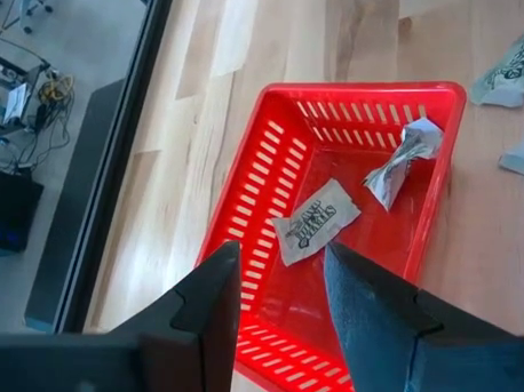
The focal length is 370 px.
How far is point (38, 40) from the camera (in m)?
3.40
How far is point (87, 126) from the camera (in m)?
2.31
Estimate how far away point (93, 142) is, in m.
2.21
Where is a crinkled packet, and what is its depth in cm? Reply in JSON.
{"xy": [382, 182], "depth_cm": 20.1}
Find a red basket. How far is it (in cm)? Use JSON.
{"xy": [324, 128], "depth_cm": 23.2}
